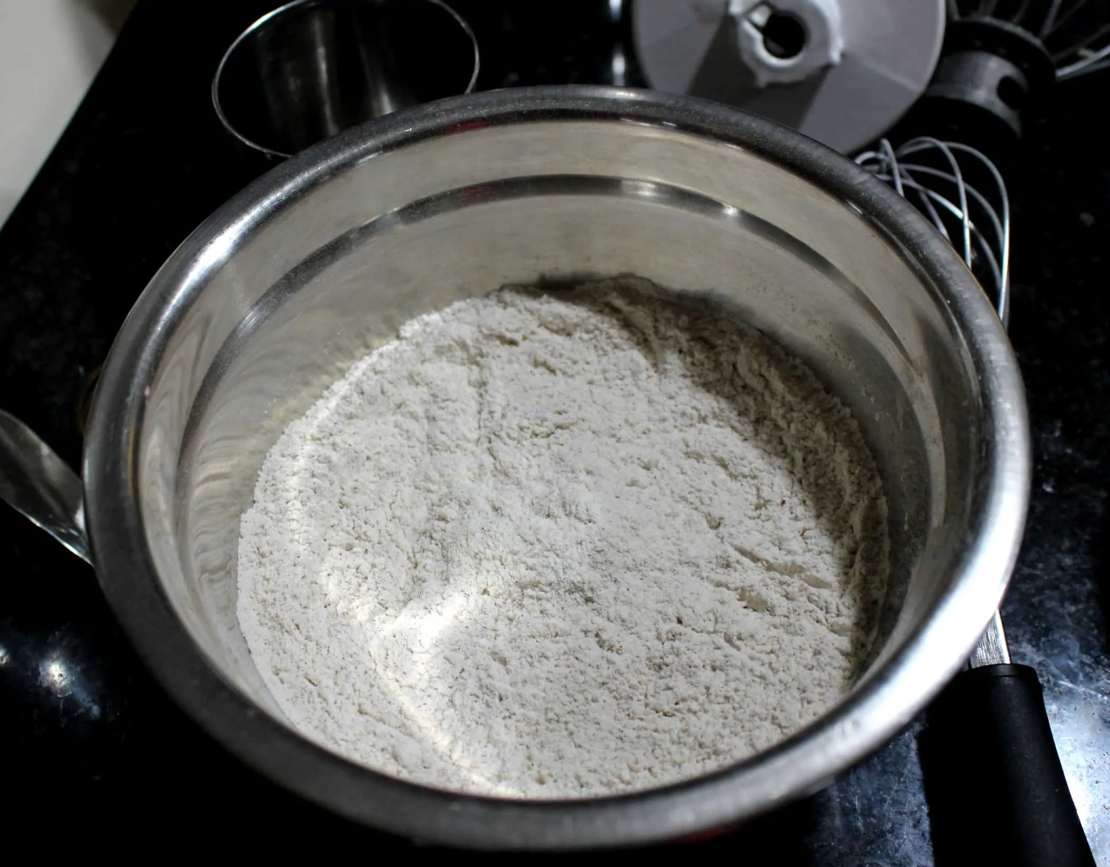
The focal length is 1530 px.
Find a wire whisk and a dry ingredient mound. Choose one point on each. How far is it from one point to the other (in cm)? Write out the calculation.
Wire whisk: at (956, 203), depth: about 53.4 cm
Dry ingredient mound: at (562, 547), depth: about 44.3 cm
Difference across the image: about 17.8 cm
Depth difference = 53.4 - 44.3 = 9.1 cm
Straight-line distance = sqrt(difference across the image^2 + depth difference^2) = sqrt(17.8^2 + 9.1^2) = 20.0 cm
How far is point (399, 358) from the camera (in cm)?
48.5
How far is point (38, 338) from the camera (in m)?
0.52
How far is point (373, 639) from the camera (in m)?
0.43
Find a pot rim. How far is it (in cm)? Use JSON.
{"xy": [616, 811], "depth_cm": 33.9}
